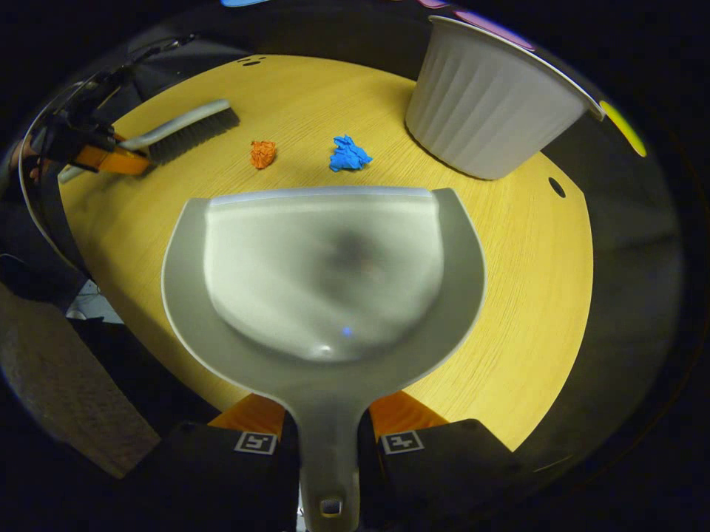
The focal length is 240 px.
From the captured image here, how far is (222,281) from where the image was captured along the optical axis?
0.500 ft

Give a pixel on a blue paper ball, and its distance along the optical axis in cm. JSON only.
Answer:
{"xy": [347, 153], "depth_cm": 22.9}

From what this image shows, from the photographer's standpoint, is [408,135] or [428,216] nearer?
[428,216]

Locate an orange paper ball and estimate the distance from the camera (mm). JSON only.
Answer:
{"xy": [262, 153], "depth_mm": 216}

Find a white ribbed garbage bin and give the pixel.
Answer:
[492,111]

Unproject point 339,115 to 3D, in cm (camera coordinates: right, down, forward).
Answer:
(-1.4, -25.6, 28.7)

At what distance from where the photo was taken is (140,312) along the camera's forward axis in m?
0.162

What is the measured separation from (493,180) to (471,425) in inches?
13.44

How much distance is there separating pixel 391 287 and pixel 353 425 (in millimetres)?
104

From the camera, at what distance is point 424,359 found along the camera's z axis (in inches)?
4.65

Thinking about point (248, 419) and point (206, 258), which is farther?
point (206, 258)

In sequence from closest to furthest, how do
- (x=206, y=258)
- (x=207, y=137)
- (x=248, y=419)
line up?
(x=248, y=419), (x=206, y=258), (x=207, y=137)

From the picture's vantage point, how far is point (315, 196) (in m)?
0.165

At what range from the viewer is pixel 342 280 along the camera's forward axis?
0.533ft

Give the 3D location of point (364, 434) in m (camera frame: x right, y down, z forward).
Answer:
(0.007, 0.078, 0.074)

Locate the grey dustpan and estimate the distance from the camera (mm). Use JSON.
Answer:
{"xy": [326, 274], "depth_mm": 163}

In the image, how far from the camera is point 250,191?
223 mm

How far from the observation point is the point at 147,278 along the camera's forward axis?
0.572 ft

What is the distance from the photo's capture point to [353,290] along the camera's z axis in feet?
0.527

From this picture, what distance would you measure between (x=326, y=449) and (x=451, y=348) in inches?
3.31

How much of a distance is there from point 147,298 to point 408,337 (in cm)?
24.5
